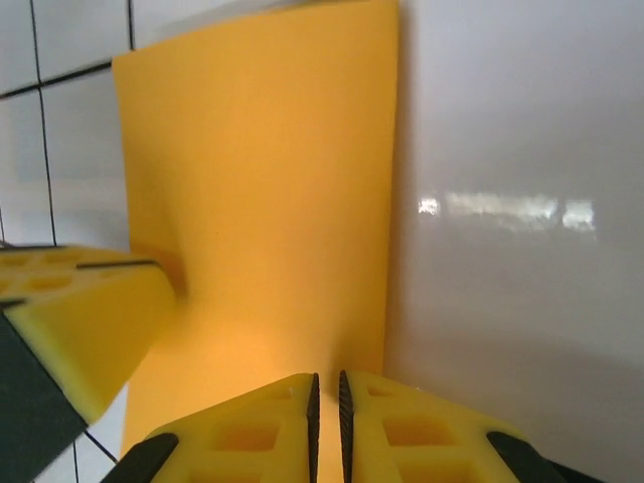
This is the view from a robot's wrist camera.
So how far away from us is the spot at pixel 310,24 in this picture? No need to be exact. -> 9 centimeters
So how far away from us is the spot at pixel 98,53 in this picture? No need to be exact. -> 17 centimeters
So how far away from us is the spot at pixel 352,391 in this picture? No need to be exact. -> 8 centimeters
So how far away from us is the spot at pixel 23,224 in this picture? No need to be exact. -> 26 centimeters
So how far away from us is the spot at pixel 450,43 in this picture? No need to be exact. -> 8 centimeters
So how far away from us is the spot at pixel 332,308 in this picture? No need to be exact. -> 10 centimeters
